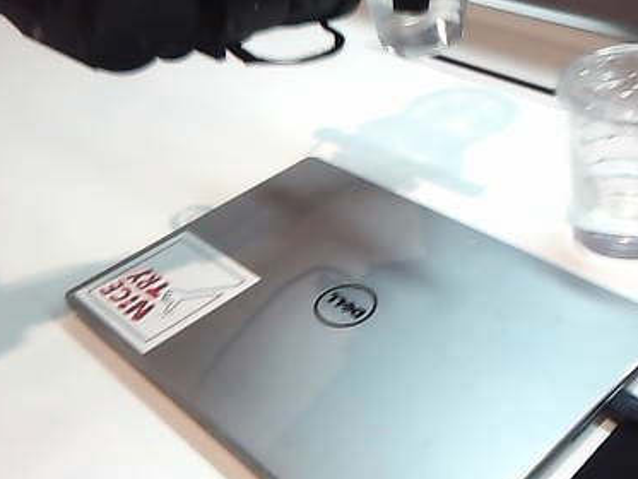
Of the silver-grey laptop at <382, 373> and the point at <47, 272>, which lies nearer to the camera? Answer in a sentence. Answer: Comparing the silver-grey laptop at <382, 373> and the point at <47, 272>, the smaller distance from the camera belongs to the silver-grey laptop at <382, 373>.
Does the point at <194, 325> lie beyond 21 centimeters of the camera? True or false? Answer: true
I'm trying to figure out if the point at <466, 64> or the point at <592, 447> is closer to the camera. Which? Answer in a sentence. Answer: Depth-wise, of the point at <466, 64> and the point at <592, 447>, the nearer is the point at <592, 447>.
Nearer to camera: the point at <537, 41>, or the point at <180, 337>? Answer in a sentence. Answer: For the point at <537, 41> versus the point at <180, 337>, closer to the camera is the point at <180, 337>.
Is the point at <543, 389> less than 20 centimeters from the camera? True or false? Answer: false
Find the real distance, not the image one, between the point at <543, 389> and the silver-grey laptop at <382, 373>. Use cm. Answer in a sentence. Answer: The distance of the point at <543, 389> from the silver-grey laptop at <382, 373> is about 9.0 centimeters.
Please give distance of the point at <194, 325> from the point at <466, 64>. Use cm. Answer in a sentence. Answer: The actual distance between the point at <194, 325> and the point at <466, 64> is close to 44.6 centimeters.
